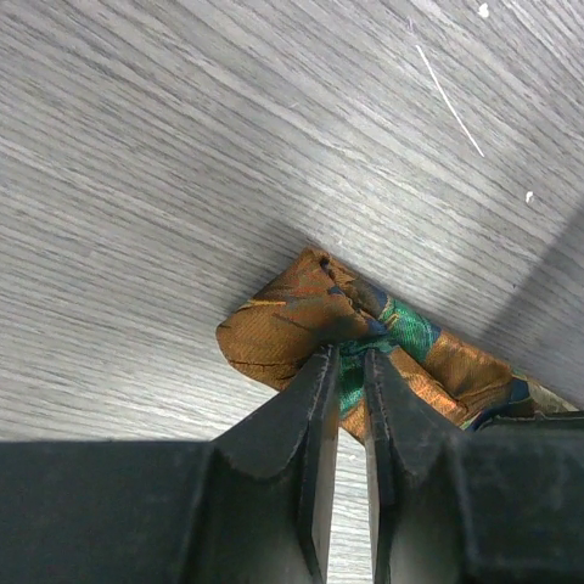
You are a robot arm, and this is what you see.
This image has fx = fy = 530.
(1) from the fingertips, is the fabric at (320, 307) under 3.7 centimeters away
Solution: yep
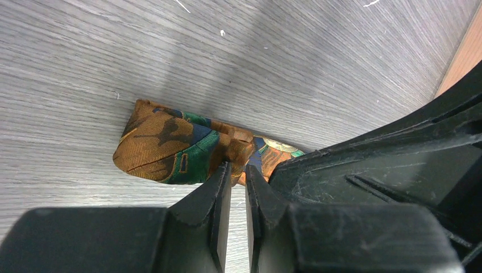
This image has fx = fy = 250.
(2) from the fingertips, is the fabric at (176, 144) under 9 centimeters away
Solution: yep
